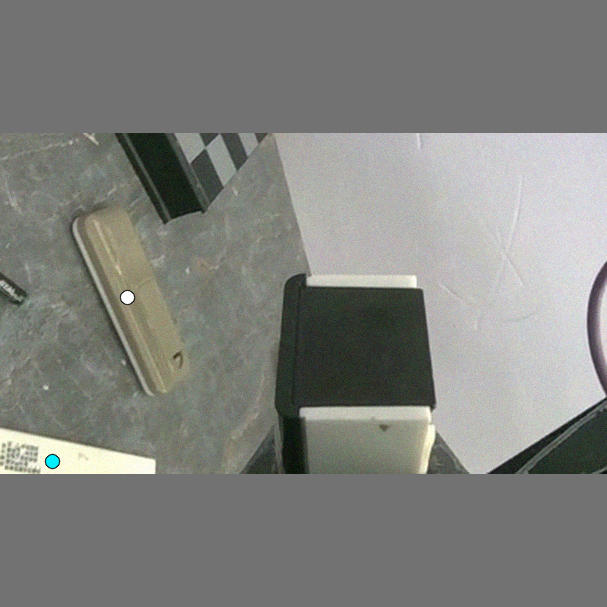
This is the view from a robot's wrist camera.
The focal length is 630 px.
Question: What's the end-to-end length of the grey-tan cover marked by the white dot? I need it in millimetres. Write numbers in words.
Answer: one hundred thirty-two millimetres

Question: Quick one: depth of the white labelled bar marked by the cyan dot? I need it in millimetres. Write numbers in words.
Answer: three hundred fifty-five millimetres

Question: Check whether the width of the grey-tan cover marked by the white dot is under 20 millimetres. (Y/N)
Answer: N

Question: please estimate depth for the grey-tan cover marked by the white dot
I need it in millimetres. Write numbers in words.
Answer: four hundred twenty millimetres

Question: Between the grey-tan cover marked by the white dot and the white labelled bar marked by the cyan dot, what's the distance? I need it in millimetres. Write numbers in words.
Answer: one hundred nineteen millimetres

